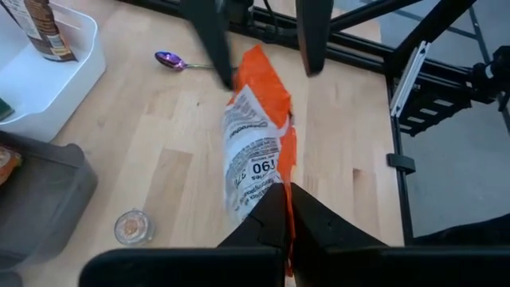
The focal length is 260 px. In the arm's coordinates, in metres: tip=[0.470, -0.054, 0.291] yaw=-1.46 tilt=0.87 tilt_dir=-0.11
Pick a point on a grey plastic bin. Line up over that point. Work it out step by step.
Grey plastic bin: at (49, 188)
Going straight down, the gripper lands at: (213, 255)
Error right in the picture ≈ -0.225 m
Error up in the picture ≈ 0.077 m
Picture right, in the arm's axes = (cos(yaw), sin(yaw)) = (cos(-1.46), sin(-1.46)) = (0.111, -0.994)
Picture up, in the arm's axes = (-sin(yaw), cos(yaw)) = (0.994, 0.111)
Move = error right × picture right + error up × picture up = -0.225 × (0.111, -0.994) + 0.077 × (0.994, 0.111) = (0.052, 0.232) m
New position = tip + move = (0.470, -0.054) + (0.052, 0.232) = (0.522, 0.178) m
Length of the move = √(0.052² + 0.232²) = 0.238 m
Lined up before moving (within 0.02 m)? 0.238 ≥ 0.02, so no
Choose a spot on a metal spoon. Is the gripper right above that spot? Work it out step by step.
Metal spoon: at (167, 58)
Going straight down, the gripper lands at: (213, 255)
Error right in the picture ≈ -0.106 m
Error up in the picture ≈ 0.313 m
Picture right, in the arm's axes = (cos(yaw), sin(yaw)) = (cos(-1.46), sin(-1.46)) = (0.111, -0.994)
Picture up, in the arm's axes = (-sin(yaw), cos(yaw)) = (0.994, 0.111)
Move = error right × picture right + error up × picture up = -0.106 × (0.111, -0.994) + 0.313 × (0.994, 0.111) = (0.299, 0.140) m
New position = tip + move = (0.470, -0.054) + (0.299, 0.140) = (0.769, 0.086) m
Length of the move = √(0.299² + 0.140²) = 0.330 m
Lined up (within 0.02 m)? 0.330 ≥ 0.02, so no
